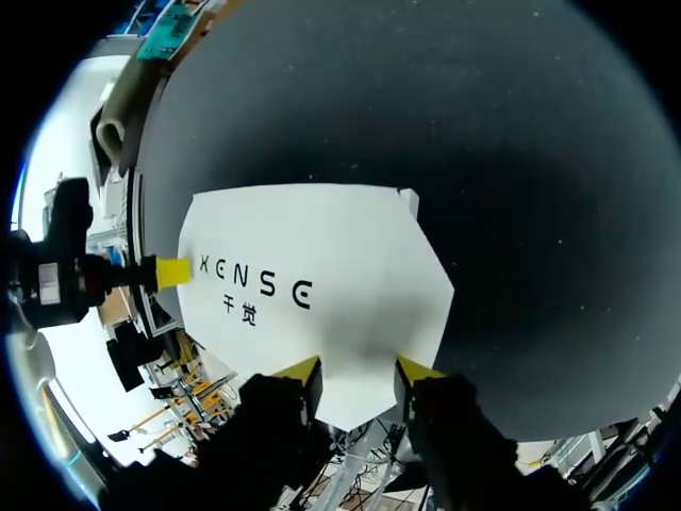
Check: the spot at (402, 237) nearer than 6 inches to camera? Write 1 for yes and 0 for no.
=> 1
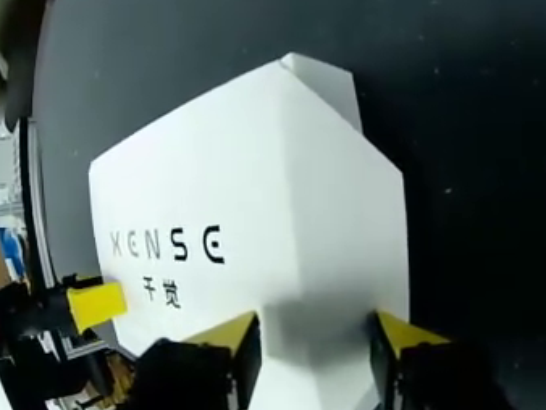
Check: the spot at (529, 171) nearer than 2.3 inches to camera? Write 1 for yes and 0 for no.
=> 0
